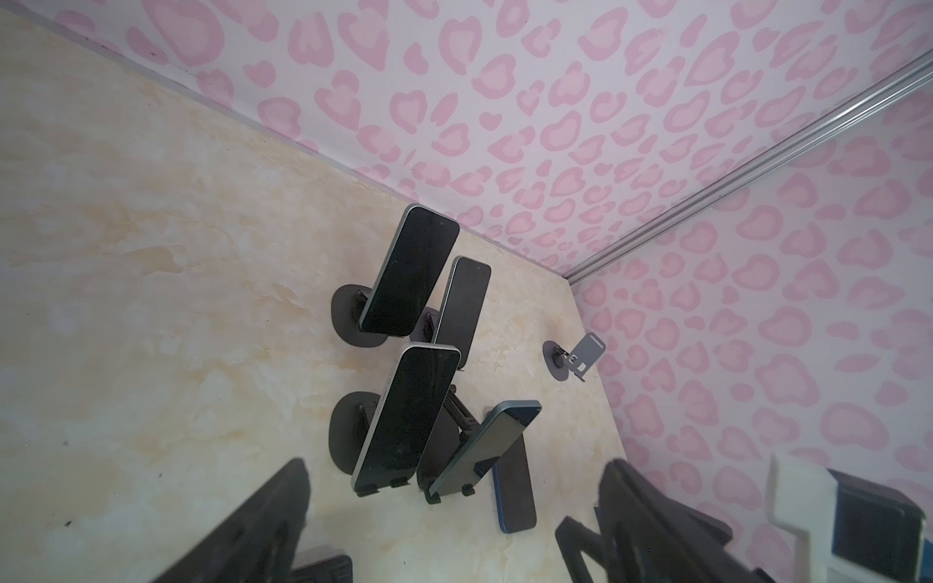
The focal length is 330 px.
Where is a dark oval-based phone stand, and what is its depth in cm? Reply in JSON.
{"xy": [348, 300], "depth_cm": 42.3}
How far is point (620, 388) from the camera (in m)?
0.818
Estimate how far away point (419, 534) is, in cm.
35.8
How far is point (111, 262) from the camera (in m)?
0.285
